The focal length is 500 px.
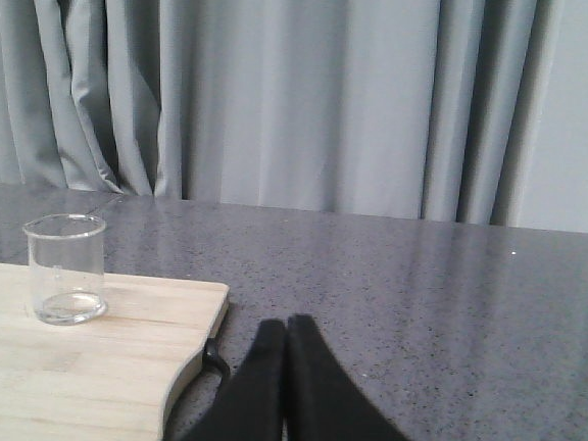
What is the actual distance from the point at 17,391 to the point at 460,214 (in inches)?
24.17

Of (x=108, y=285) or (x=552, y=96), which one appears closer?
(x=108, y=285)

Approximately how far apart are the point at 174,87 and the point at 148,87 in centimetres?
4.0

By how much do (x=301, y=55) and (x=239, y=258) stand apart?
12.19 inches

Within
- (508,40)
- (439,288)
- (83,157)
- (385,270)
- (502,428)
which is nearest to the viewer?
(502,428)

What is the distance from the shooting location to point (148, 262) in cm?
48.3

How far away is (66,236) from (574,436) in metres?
0.315

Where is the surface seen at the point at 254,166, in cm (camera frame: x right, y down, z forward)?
(-5.7, -7.7, 71.9)

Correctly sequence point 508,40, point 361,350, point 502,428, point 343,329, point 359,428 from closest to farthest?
point 359,428 → point 502,428 → point 361,350 → point 343,329 → point 508,40

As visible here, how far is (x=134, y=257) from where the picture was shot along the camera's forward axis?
19.37 inches

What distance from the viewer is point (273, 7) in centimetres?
64.5

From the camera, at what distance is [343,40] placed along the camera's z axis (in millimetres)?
673

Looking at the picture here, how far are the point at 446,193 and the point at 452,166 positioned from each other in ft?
0.124

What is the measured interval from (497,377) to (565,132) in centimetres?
45.8

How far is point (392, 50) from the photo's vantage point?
0.656m

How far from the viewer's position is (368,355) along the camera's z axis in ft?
1.137

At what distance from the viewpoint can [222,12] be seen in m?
0.680

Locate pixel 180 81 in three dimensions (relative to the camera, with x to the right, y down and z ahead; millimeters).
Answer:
(-155, -189, 680)

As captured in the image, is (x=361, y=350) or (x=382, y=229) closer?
(x=361, y=350)

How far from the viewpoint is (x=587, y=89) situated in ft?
2.136

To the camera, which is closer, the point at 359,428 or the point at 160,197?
the point at 359,428

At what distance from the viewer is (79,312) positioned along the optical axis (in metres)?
0.329

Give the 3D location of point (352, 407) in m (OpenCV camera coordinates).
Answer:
(0.009, 0.029, 0.078)
